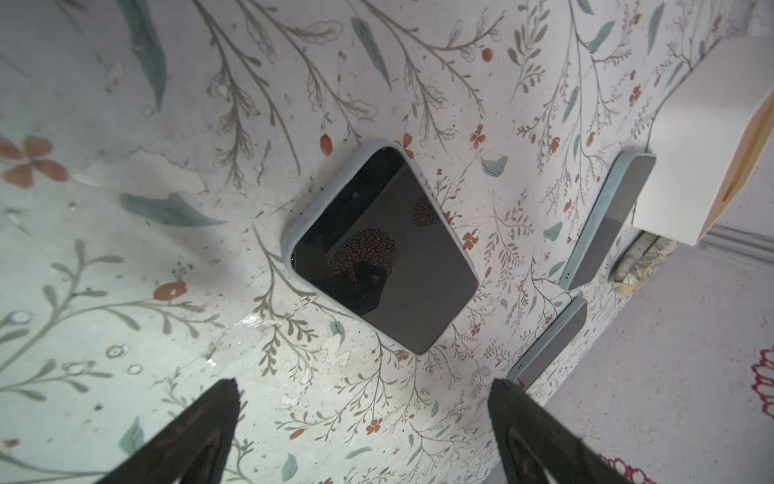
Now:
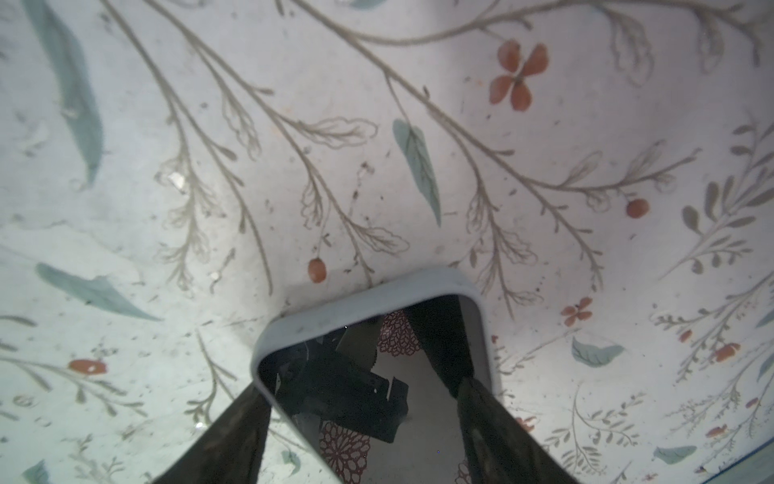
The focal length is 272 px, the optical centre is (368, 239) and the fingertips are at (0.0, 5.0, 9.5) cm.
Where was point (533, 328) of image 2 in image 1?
[458, 156]
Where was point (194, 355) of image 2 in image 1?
[253, 249]
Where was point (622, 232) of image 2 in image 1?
[484, 73]
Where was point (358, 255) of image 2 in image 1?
[349, 125]
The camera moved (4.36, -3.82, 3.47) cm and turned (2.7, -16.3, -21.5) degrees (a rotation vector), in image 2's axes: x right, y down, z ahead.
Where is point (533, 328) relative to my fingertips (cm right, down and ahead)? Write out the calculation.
In image 1: (458, 156)
Lens distortion: small, but non-square pixels can throw off triangulation
Depth ≈ 9.8 cm
Right of the camera ≈ 6.0 cm
Down from the camera ≈ 3.0 cm
Offset = (right, down, depth) − fingertips = (6.0, 3.0, 9.8) − (0.0, 5.0, 9.5) = (6.0, -2.0, 0.3) cm
Would the fingertips close on that exact spot? no
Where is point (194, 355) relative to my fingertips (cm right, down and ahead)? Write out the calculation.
In image 1: (253, 249)
Lens distortion: small
With the camera's turn undone = (253, 249) rotated by (-2.7, 16.3, 21.5) degrees = (336, 234)
Disparity in x = 336 − 194 = 142 px
Pixels from centre = 336 − 368 = -32 px
Depth = (focal length × move right − pixels from centre × move ahead) / disparity = (272 × 4.36 − (-32) × 3.47) / 142 = (1185.92 − (-111.04)) / 142 = 1296.96 / 142 = 9.1 cm
Right of the camera ≈ -5.9 cm
Down from the camera ≈ 3.7 cm
Offset = (right, down, depth) − fingertips = (-5.9, 3.7, 9.1) − (0.0, 5.0, 9.5) = (-5.9, -1.3, -0.4) cm
Would the fingertips close on that exact spot? no
